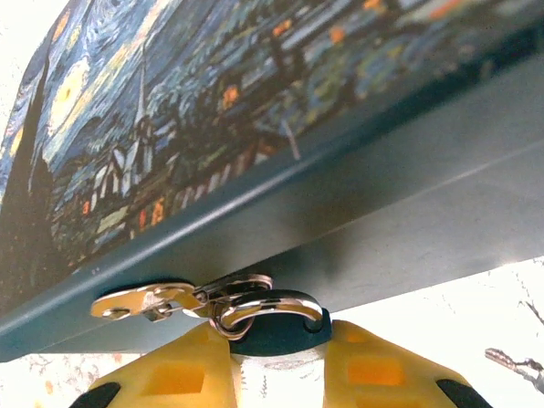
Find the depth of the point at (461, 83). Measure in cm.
The point at (461, 83) sits about 3.9 cm away.
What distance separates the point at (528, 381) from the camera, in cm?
It's 13.6 cm away.
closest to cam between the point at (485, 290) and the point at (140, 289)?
It looks like the point at (140, 289) is nearer.
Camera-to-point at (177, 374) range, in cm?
Estimated at 7.1 cm.
